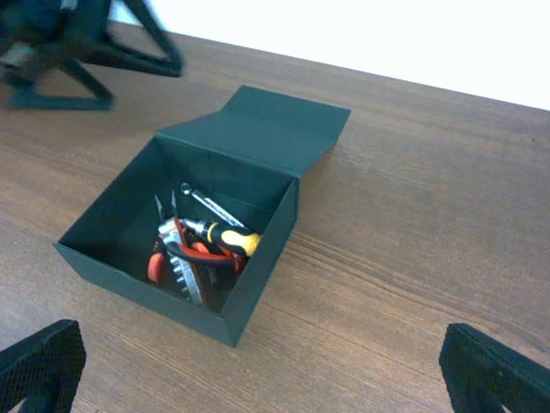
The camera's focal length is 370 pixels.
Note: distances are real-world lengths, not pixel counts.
direct distance pixel (20, 36)–pixel (108, 298): 310 millimeters
camera-to-pixel (507, 82) distance: 609 millimeters
farther of pixel (378, 279) and pixel (312, 148): Pixel (312, 148)
3D dist pixel (343, 289) to pixel (312, 148): 213 millimeters
pixel (20, 36) depth: 184 millimeters
Distance (pixel (537, 165), pixel (507, 82)): 161 millimeters
closest between pixel (537, 165) and pixel (108, 298): Pixel (108, 298)
viewer distance to pixel (343, 289): 422 millimeters
